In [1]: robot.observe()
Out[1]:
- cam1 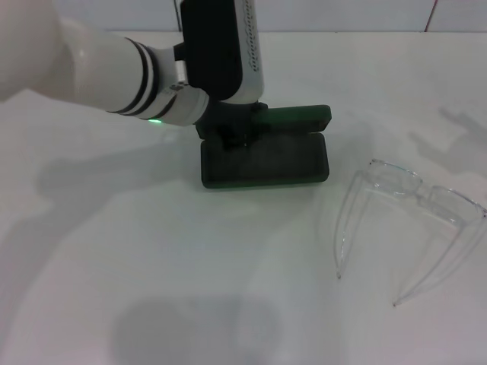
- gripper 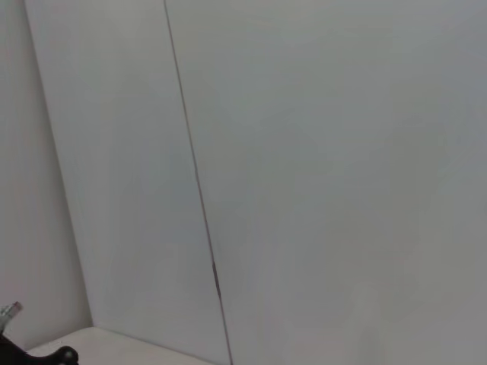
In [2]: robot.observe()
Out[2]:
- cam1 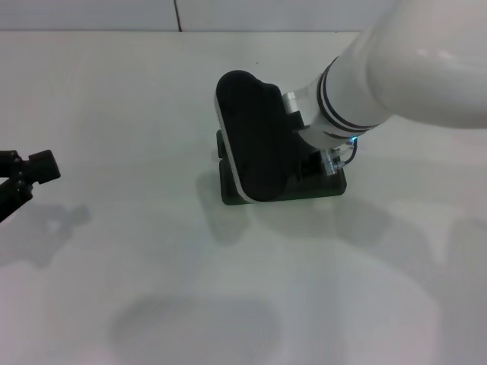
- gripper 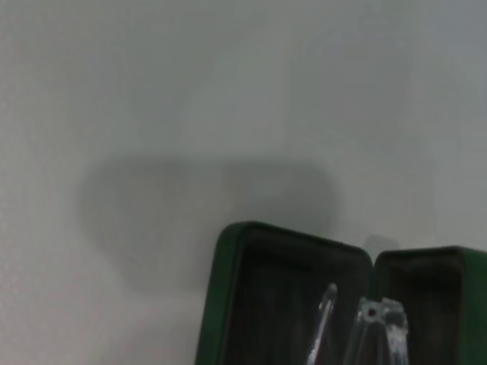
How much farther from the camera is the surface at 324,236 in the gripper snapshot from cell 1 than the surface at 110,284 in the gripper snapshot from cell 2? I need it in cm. 28.8cm
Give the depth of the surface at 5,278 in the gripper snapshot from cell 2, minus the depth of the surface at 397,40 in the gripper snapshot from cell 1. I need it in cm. -21.0cm
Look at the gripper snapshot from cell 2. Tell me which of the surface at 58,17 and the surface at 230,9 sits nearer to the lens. The surface at 58,17
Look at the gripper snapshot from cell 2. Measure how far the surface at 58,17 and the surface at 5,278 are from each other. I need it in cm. Approx. 9.3cm
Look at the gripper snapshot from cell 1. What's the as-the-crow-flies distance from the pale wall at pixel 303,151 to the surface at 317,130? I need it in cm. Approx. 2.9cm
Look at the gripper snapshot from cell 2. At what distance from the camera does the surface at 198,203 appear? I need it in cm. Approx. 24.5cm
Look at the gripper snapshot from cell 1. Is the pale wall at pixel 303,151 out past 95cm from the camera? No
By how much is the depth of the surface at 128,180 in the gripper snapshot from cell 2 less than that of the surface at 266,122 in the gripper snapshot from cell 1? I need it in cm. 30.9cm
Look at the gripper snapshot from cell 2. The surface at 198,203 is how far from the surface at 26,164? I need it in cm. Approx. 6.9cm
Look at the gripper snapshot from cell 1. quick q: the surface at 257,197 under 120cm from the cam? Yes
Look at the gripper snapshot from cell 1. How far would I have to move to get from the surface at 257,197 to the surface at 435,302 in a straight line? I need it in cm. Approx. 23.5cm
